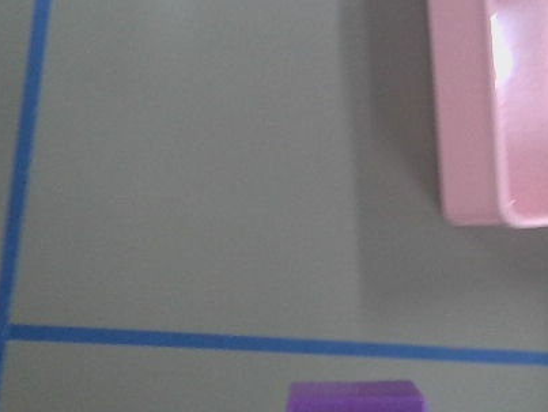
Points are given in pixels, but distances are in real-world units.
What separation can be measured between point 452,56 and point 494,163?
0.088 m

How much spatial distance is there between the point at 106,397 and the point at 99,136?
6.86 inches

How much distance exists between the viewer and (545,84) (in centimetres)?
46.0

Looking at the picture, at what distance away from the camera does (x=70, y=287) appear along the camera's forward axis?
0.422m

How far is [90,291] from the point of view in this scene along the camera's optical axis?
1.391 ft

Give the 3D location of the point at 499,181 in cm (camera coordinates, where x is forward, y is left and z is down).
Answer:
(36.7, -13.3, -1.5)

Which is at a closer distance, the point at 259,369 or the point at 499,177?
the point at 499,177

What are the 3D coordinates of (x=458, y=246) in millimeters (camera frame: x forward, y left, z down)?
(472, -140, 31)

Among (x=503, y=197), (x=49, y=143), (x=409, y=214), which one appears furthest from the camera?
(x=409, y=214)

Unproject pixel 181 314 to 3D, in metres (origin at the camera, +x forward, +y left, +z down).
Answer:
(0.432, 0.063, 0.074)

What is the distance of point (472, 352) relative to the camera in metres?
0.461

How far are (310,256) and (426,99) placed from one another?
0.149 metres

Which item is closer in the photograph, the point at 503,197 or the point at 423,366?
the point at 503,197

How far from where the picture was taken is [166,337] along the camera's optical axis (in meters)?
0.428

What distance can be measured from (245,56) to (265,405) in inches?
9.73

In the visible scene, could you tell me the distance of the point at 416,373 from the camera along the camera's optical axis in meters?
0.451

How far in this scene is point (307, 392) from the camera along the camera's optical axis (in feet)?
0.466

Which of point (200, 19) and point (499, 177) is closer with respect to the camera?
point (499, 177)

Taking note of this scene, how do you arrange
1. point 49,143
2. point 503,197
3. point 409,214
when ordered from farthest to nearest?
point 409,214, point 49,143, point 503,197

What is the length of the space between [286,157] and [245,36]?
9.1 cm

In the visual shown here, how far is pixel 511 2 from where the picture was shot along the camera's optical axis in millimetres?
461

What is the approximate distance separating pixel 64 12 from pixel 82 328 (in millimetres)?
212

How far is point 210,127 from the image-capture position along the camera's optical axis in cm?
45.0
